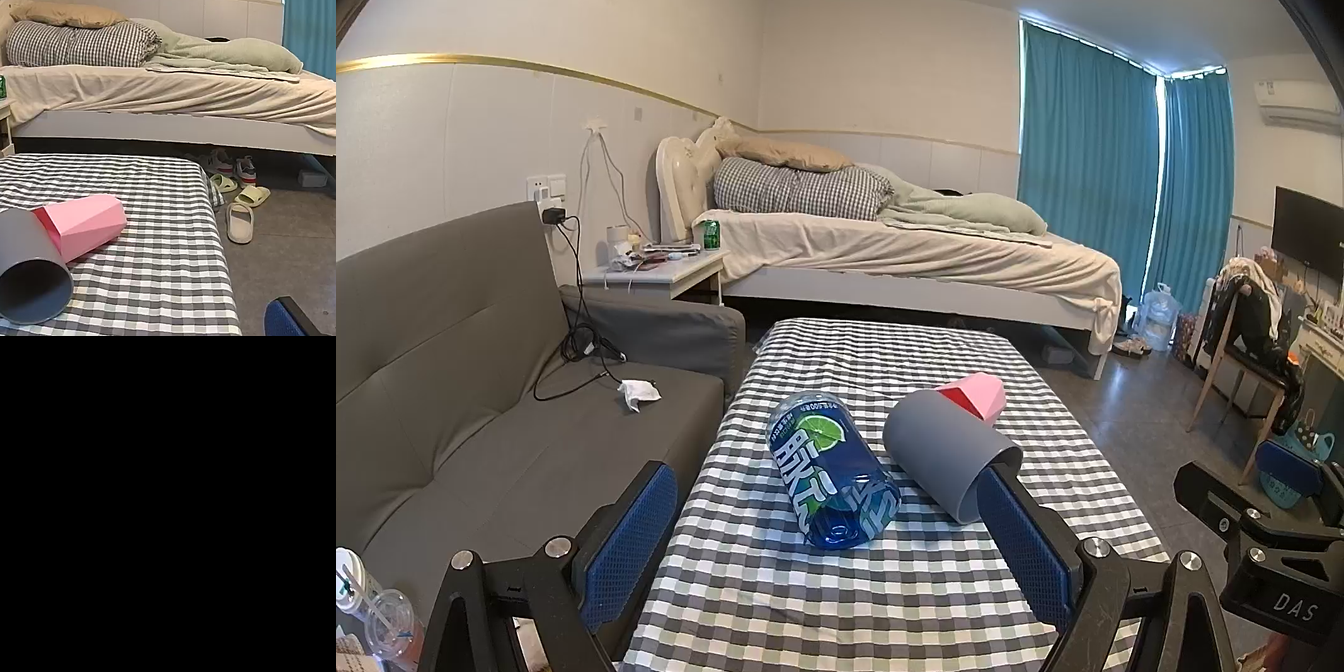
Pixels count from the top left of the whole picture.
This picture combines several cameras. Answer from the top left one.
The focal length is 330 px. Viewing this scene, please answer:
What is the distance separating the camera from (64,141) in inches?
65.66

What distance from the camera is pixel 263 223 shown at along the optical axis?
1.428 metres

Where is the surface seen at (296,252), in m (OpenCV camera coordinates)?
(0.517, 0.323, 1.219)

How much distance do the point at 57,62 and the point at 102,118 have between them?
450 millimetres

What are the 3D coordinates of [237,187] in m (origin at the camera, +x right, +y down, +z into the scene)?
(0.362, 0.097, 1.693)

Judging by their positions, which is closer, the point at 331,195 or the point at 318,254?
the point at 318,254

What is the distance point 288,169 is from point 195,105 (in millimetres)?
868

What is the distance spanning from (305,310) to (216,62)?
4.863 ft

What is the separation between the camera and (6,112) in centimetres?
142.4

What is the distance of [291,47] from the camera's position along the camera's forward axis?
2.848 m

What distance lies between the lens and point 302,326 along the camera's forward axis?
84 millimetres

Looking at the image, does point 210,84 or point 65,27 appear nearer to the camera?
point 210,84

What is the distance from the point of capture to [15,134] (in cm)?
156.0

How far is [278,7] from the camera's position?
2719mm

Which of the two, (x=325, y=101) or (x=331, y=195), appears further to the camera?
(x=331, y=195)

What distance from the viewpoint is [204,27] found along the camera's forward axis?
109.64 inches

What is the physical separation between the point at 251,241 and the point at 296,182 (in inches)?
30.33

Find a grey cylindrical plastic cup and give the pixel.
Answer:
(27, 264)
